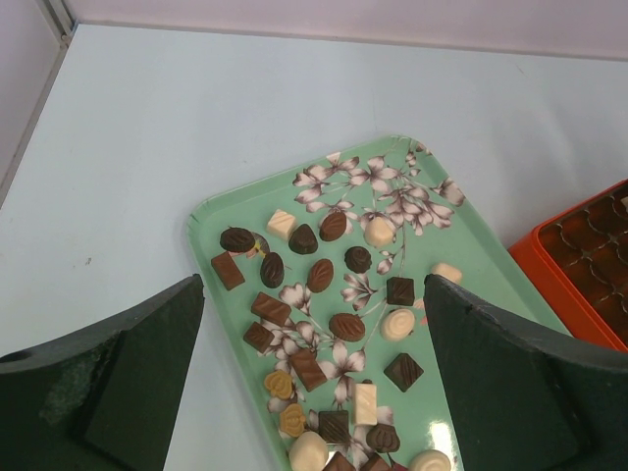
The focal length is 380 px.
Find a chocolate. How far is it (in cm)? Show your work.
Pixel: (223, 264)
Edge pixels: (218, 255), (237, 286)
Size in pixels = sqrt((237 - 218)**2 + (286 - 255)**2) = 36 px
True size ~ 3.7 cm
Distance = focal length * true size / size in pixels = 380 * 3.7 / 36 = 39.1 cm
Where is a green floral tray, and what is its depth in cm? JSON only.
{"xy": [389, 177], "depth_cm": 47.0}
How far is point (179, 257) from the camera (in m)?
0.40
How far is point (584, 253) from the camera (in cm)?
39.4
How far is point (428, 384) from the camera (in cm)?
36.0
